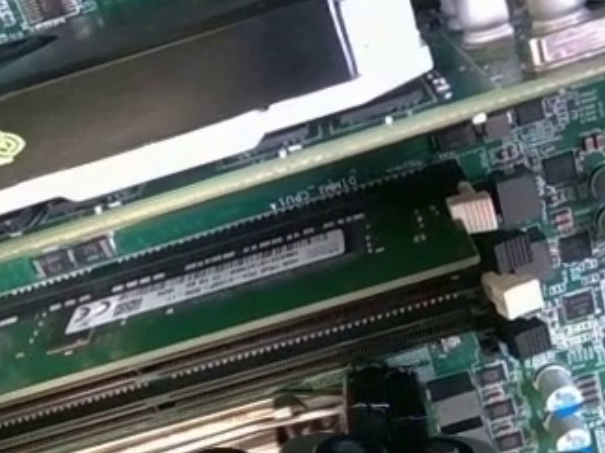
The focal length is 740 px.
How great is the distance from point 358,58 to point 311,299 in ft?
0.206

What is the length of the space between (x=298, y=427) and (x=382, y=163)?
6.6 centimetres

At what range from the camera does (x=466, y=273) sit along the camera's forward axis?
0.481 feet

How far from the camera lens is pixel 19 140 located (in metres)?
0.068

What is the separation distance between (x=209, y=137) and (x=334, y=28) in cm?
1.5

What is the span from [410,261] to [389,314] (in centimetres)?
4.1

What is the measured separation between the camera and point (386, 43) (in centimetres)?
6.7

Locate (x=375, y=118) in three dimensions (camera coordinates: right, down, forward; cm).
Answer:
(0.7, -1.0, 6.8)

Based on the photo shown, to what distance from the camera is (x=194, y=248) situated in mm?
148

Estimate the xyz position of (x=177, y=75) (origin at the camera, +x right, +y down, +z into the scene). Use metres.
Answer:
(-0.011, -0.014, 0.066)

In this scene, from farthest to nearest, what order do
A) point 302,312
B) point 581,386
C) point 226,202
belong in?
1. point 581,386
2. point 226,202
3. point 302,312

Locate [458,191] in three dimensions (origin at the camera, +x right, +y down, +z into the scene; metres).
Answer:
(0.029, -0.007, 0.136)

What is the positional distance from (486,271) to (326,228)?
0.109 feet

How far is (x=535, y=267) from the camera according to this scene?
5.98 inches

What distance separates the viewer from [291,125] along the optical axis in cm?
6.9

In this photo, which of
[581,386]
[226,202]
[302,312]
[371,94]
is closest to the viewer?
[371,94]

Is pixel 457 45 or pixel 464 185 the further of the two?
pixel 464 185

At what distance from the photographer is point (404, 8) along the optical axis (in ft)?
0.224

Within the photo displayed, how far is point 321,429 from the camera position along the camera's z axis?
0.172 meters

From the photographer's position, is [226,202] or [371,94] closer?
[371,94]

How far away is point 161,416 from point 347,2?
126 mm

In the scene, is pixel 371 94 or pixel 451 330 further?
pixel 451 330

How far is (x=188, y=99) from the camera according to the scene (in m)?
0.067
